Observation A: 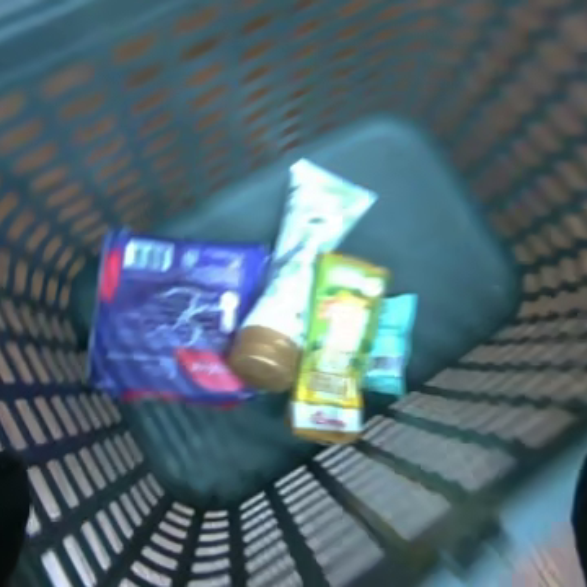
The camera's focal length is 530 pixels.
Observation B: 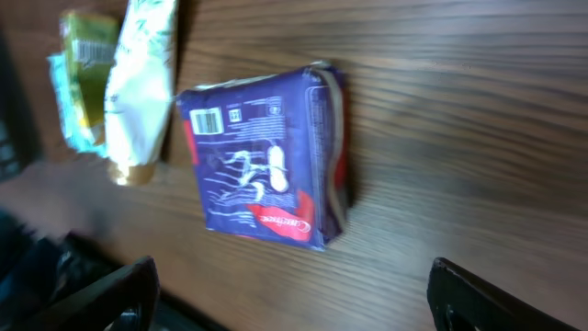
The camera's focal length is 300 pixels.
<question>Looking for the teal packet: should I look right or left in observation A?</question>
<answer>Right.</answer>
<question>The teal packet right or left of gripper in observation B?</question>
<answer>Left.</answer>
